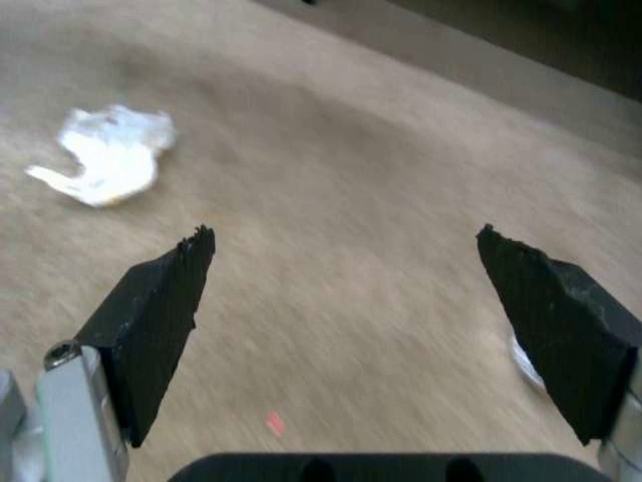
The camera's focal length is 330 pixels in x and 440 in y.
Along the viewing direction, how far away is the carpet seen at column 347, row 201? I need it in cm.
Roughly 34.5 centimeters

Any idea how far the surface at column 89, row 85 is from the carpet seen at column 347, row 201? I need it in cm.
Roughly 29.2 centimeters

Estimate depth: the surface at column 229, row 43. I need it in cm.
Roughly 43.1 centimeters

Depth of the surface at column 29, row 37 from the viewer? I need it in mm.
Roughly 366 millimeters

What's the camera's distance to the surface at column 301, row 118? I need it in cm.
Roughly 39.2 centimeters

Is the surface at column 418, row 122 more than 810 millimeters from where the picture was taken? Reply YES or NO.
NO

